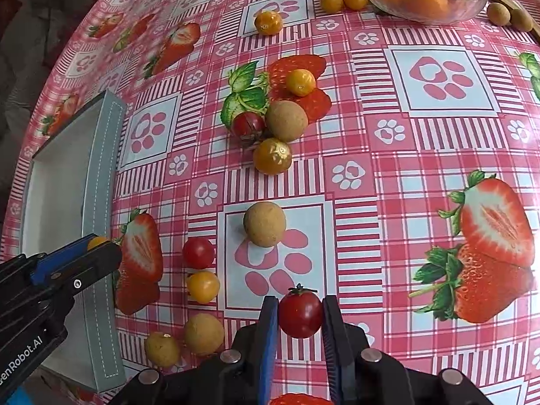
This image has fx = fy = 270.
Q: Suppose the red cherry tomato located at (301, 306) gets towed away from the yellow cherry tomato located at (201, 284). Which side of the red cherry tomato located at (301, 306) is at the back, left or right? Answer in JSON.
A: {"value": "left"}
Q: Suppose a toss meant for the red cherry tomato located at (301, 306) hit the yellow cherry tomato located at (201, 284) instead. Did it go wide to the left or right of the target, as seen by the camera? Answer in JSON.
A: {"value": "left"}
